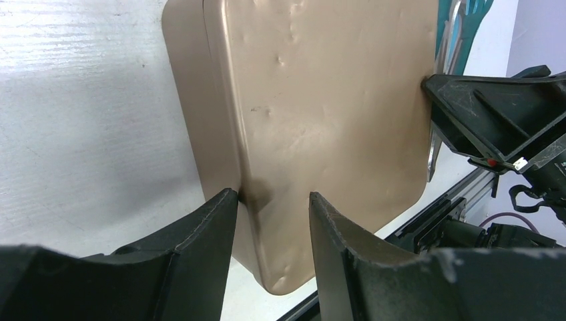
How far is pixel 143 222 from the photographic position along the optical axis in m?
0.179

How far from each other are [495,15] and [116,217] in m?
0.623

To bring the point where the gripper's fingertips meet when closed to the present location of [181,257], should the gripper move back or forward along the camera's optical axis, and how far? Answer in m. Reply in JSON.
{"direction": "back", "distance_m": 0.079}

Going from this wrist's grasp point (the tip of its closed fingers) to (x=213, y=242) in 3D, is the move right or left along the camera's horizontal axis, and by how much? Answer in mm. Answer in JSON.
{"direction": "left", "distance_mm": 19}

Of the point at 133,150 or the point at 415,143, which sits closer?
the point at 133,150

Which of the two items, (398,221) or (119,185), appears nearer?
(119,185)

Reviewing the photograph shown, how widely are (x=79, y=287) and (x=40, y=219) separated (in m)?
0.141

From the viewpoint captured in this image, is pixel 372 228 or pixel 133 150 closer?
pixel 133 150

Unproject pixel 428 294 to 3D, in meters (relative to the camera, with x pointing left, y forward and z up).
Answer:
(-0.018, 0.035, -0.016)

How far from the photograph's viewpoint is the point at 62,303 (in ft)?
0.123

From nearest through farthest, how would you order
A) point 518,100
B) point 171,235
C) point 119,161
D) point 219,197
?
1. point 171,235
2. point 219,197
3. point 119,161
4. point 518,100

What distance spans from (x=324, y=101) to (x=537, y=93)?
0.171m

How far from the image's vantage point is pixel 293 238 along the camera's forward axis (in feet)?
0.545

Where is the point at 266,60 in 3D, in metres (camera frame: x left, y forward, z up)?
(0.007, 0.133, 0.048)

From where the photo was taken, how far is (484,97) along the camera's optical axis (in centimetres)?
21.4

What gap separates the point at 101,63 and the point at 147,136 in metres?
0.044

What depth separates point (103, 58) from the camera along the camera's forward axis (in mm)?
147

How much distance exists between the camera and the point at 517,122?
0.212m

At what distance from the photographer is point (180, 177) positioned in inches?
7.40

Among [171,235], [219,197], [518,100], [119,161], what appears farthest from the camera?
[518,100]

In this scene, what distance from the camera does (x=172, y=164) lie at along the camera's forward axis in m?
0.183

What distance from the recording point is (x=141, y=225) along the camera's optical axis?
0.178 meters

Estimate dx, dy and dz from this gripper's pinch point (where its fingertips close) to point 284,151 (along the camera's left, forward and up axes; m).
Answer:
(-0.006, 0.000, 0.023)

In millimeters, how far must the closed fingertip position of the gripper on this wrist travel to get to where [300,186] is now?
21

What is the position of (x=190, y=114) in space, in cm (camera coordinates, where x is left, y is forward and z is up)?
(5.3, 16.9, 2.9)

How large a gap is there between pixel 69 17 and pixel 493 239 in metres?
0.559
